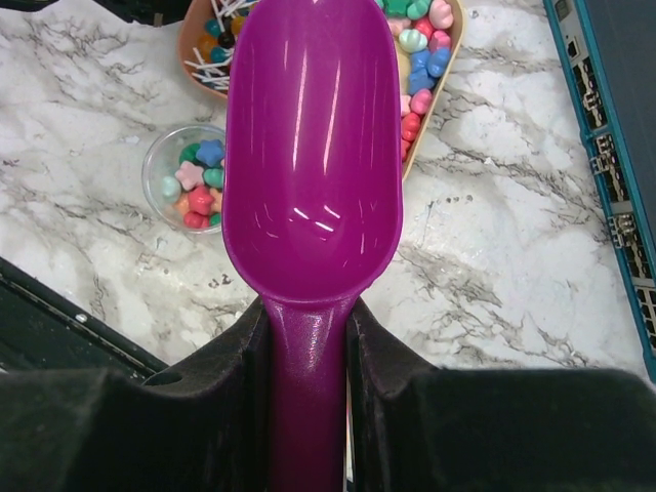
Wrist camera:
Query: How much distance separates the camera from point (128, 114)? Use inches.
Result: 14.2
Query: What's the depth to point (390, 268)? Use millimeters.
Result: 362
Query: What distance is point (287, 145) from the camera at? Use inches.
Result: 5.8
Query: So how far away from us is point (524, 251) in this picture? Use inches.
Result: 14.3
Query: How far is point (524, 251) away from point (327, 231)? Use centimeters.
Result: 28.3
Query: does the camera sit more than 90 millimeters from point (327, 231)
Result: yes
